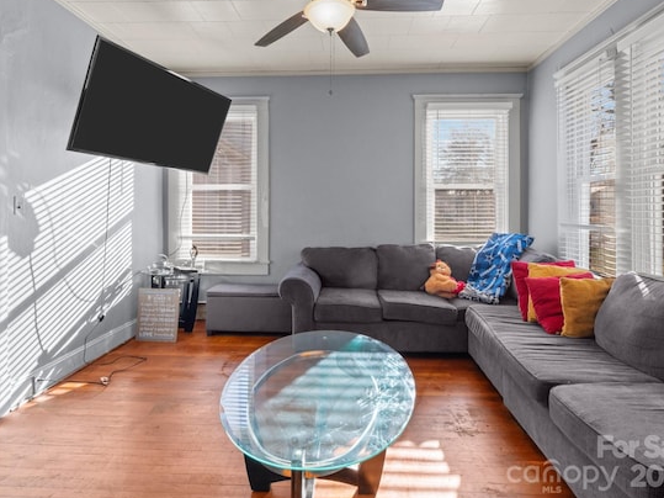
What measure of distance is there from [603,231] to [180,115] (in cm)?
318

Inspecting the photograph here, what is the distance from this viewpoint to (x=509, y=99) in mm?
4482

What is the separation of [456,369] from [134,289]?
9.55ft

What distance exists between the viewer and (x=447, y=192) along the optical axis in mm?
4593

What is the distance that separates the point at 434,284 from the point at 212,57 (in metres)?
2.87

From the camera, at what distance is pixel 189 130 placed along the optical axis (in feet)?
11.5

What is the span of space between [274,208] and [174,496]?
3.13 meters

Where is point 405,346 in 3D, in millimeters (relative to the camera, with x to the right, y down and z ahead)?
(590, 781, 3659)

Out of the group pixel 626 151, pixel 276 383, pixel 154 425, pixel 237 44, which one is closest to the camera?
pixel 276 383

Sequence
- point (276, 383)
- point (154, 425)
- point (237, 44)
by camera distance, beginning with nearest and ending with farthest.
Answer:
point (276, 383)
point (154, 425)
point (237, 44)

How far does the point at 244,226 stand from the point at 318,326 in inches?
60.8

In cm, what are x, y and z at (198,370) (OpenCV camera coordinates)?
(-97, 89, 335)

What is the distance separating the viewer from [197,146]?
3.64 m

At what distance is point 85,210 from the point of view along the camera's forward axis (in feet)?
11.1

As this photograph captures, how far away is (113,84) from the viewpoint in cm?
271

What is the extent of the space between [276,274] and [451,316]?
1.91 meters

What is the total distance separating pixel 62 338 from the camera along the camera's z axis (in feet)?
10.4

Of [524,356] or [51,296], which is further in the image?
[51,296]

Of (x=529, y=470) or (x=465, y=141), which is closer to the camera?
(x=529, y=470)

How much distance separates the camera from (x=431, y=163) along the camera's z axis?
15.0ft

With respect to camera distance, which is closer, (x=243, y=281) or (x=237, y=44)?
(x=237, y=44)

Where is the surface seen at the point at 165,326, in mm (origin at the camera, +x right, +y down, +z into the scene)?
(-1492, 689, 4098)

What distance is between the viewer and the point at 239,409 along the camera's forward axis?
1747 millimetres
